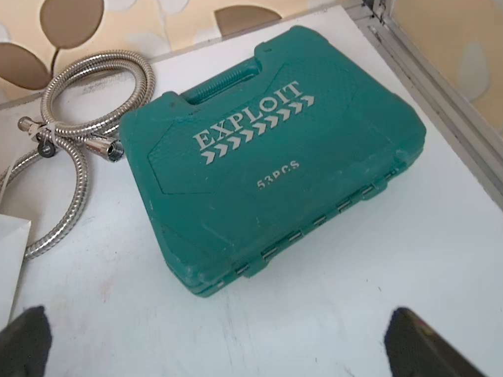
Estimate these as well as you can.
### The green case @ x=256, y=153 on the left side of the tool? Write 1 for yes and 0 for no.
0

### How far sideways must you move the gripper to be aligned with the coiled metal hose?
Left by 5.8 inches.

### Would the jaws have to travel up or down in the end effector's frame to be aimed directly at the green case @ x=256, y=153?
Down.

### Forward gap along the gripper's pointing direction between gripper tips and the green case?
Approximately 7.8 inches.

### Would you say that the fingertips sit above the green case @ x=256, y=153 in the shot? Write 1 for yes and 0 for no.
0.

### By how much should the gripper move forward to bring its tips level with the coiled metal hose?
Approximately 11.5 inches.

